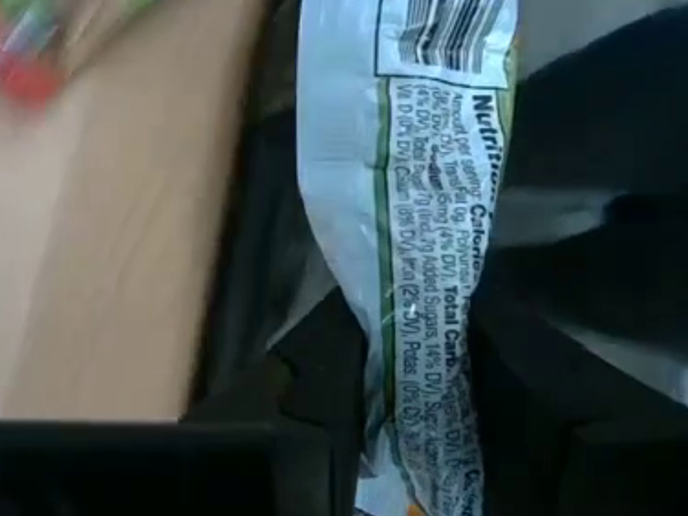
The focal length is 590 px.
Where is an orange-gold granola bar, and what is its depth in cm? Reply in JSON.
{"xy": [419, 136], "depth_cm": 8.2}
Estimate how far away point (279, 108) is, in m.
0.209
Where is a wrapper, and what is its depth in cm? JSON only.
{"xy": [407, 383], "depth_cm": 8.1}
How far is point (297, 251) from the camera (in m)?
0.207
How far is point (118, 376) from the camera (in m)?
0.178
